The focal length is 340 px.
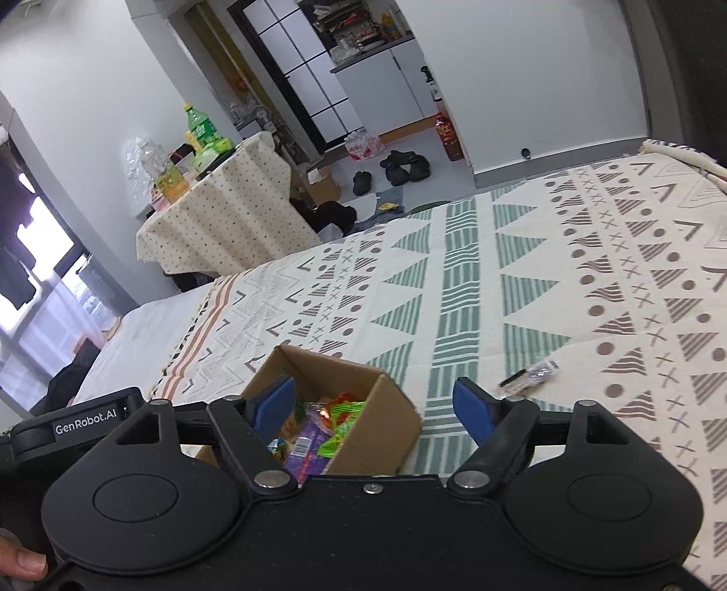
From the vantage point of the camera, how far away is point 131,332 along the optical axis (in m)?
1.00

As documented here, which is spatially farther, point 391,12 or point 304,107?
point 304,107

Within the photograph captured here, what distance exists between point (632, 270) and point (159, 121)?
6.816 ft

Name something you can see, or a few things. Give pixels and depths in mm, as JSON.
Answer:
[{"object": "box", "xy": [377, 437], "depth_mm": 248}]

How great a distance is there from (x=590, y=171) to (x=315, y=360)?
1.670 feet

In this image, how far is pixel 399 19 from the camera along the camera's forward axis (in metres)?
2.13

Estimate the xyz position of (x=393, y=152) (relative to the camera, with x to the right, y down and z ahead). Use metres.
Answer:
(0.135, -0.930, 2.031)

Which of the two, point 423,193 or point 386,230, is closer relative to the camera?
point 386,230

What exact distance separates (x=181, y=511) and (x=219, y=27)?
3773 mm

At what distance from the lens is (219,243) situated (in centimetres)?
92.5

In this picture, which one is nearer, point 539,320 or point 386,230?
point 539,320

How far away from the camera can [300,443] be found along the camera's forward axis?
293mm

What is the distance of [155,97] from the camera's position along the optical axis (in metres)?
1.31

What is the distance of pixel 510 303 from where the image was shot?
36.9 cm

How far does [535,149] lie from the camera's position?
4.251 ft

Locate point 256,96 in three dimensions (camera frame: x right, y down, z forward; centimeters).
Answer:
(-114.1, -197.4, 275.5)

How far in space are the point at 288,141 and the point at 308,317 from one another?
3.05m

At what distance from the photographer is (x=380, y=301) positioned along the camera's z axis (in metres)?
0.50
